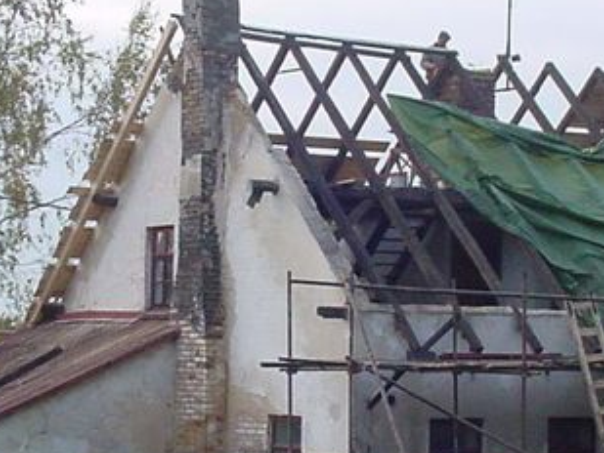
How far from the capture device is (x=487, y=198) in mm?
23070

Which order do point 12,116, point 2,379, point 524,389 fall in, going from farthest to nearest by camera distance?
point 12,116, point 2,379, point 524,389

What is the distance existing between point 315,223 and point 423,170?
5.70 feet

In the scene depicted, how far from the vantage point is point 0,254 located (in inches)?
1417

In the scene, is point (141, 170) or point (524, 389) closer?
point (524, 389)

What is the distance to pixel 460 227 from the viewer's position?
2226 cm

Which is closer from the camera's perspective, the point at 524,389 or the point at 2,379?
the point at 524,389

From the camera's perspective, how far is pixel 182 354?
24.5 metres

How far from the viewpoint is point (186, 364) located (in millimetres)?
24463

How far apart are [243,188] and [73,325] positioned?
17.7 feet

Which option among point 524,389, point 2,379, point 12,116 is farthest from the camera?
point 12,116

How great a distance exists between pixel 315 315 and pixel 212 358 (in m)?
2.42

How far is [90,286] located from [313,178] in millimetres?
6089

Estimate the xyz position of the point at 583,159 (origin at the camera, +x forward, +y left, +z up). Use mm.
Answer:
(24874, -3960, 952)

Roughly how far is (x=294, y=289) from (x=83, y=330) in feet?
18.6

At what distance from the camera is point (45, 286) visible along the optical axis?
2907cm

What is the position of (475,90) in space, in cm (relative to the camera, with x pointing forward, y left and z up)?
(2658, -260, 203)

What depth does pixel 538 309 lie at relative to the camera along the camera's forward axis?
22713 mm

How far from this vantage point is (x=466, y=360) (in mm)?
20844

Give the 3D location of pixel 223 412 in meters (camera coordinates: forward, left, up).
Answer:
(24.23, 1.07, -2.55)

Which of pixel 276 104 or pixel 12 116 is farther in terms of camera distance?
pixel 12 116

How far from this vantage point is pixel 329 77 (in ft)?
80.0

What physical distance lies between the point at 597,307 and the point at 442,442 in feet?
8.38
